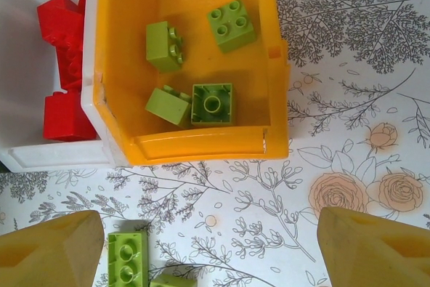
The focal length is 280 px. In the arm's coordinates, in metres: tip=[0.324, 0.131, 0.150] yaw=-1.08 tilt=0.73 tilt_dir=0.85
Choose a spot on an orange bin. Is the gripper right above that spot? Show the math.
Orange bin: pixel (277, 85)
Spot straight below the gripper: (260, 198)
Error right in the picture ≈ 0.022 m
Error up in the picture ≈ 0.065 m
Picture right, in the arm's axes = (cos(yaw), sin(yaw)) = (cos(-1.08), sin(-1.08)) = (0.471, -0.882)
Picture up, in the arm's axes = (-sin(yaw), cos(yaw)) = (0.882, 0.471)
Move = error right · picture right + error up · picture up = 0.022 · (0.471, -0.882) + 0.065 · (0.882, 0.471) = (0.068, 0.011) m
Target = tip + move = (0.324, 0.131) + (0.068, 0.011) = (0.392, 0.142) m
Distance to move = √(0.068² + 0.011²) = 0.069 m
Lined up (within 0.02 m)? 0.069 ≥ 0.02, so no
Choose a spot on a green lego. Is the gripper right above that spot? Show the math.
Green lego: pixel (127, 259)
Spot straight below the gripper: (260, 198)
Error right in the picture ≈ -0.110 m
Error up in the picture ≈ -0.048 m
Picture right, in the arm's axes = (cos(yaw), sin(yaw)) = (cos(-1.08), sin(-1.08)) = (0.471, -0.882)
Picture up, in the arm's axes = (-sin(yaw), cos(yaw)) = (0.882, 0.471)
Move = error right · picture right + error up · picture up = -0.110 · (0.471, -0.882) + (-0.048) · (0.882, 0.471) = (-0.094, 0.074) m
Target = tip + move = (0.324, 0.131) + (-0.094, 0.074) = (0.230, 0.205) m
Distance to move = √((-0.094)² + 0.074²) = 0.120 m
Lined up (within 0.02 m)? 0.120 ≥ 0.02, so no
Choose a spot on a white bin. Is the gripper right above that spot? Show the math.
White bin: pixel (16, 85)
Spot straight below the gripper: (260, 198)
Error right in the picture ≈ -0.206 m
Error up in the picture ≈ 0.100 m
Picture right, in the arm's axes = (cos(yaw), sin(yaw)) = (cos(-1.08), sin(-1.08)) = (0.471, -0.882)
Picture up, in the arm's axes = (-sin(yaw), cos(yaw)) = (0.882, 0.471)
Move = error right · picture right + error up · picture up = -0.206 · (0.471, -0.882) + 0.100 · (0.882, 0.471) = (-0.009, 0.229) m
Target = tip + move = (0.324, 0.131) + (-0.009, 0.229) = (0.315, 0.360) m
Distance to move = √((-0.009)² + 0.229²) = 0.229 m
Lined up (within 0.02 m)? 0.229 ≥ 0.02, so no
